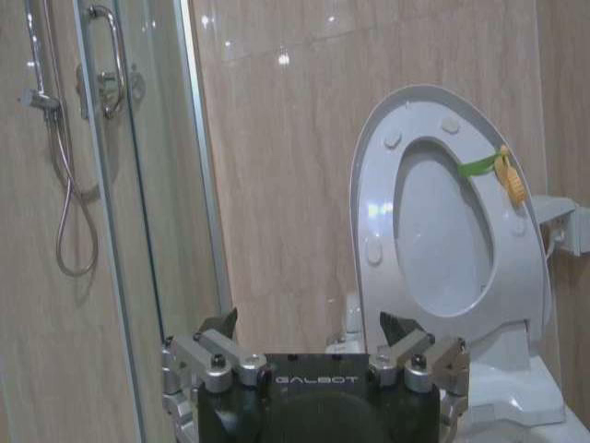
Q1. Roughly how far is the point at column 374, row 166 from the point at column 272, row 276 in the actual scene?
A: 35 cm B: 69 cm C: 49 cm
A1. C: 49 cm

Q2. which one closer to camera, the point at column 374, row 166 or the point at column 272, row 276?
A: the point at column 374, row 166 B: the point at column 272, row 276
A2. A: the point at column 374, row 166

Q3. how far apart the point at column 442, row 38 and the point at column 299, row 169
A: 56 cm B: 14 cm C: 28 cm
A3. A: 56 cm

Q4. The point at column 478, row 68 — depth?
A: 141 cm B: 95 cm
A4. B: 95 cm

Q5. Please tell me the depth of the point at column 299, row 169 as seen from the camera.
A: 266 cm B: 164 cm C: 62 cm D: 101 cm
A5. D: 101 cm

